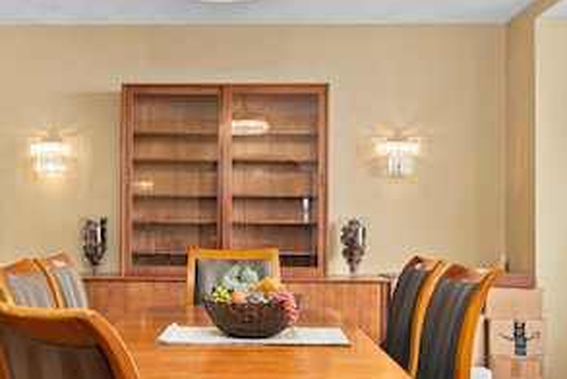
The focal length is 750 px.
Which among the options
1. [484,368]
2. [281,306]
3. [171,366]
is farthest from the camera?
[484,368]

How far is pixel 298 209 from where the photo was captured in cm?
508

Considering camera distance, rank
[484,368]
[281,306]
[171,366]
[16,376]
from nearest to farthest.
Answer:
[16,376], [171,366], [281,306], [484,368]

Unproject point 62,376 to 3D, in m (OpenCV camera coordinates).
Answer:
(-0.31, 0.26, 1.03)

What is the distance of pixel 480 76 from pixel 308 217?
5.29 feet

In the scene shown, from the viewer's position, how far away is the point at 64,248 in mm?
5227

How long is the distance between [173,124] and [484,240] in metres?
2.34

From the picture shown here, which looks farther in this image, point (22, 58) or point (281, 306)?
point (22, 58)

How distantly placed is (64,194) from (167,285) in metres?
1.10

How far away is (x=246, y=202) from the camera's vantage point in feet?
16.6

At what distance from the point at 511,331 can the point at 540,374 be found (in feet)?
1.00

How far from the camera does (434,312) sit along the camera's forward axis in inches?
97.2

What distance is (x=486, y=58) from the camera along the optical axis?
5.46 meters

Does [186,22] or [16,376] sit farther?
[186,22]

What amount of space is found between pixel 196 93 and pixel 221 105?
192 mm

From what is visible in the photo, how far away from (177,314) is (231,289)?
0.78 metres

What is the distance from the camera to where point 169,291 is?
4794 mm

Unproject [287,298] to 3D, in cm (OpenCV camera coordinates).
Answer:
(1, 36, 245)

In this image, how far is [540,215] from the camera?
4903 mm

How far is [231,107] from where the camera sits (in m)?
5.07

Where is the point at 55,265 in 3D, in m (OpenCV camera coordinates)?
(-0.97, 0.32, 3.13)

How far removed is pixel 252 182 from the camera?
5.08 meters
